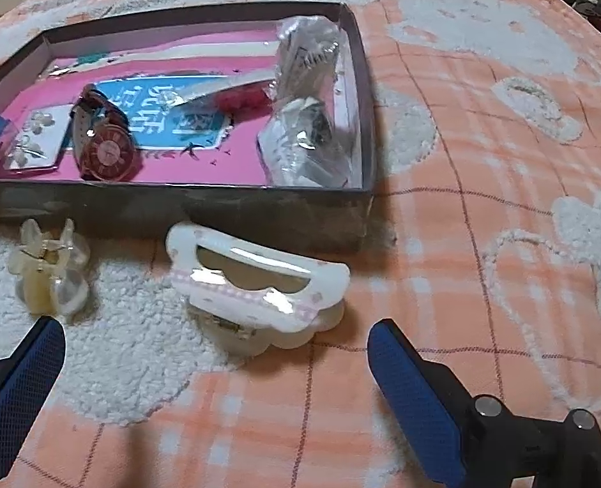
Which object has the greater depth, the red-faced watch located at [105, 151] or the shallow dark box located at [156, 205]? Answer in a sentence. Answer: Out of the red-faced watch located at [105, 151] and the shallow dark box located at [156, 205], the one further from the camera is the red-faced watch.
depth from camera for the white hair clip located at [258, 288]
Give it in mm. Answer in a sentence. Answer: From where the picture was taken, the white hair clip located at [258, 288] is about 147 millimetres away.
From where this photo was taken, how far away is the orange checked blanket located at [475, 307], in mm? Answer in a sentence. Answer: The range from the camera to the orange checked blanket located at [475, 307] is 155 millimetres.
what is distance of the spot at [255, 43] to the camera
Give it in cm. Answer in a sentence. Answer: The distance between the lens and the spot at [255, 43] is 30.3 centimetres.
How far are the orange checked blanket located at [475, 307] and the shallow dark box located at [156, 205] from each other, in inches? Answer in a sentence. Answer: Going straight from the orange checked blanket located at [475, 307] to the shallow dark box located at [156, 205] covers 5.6 inches.
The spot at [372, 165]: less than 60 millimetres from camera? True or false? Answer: false
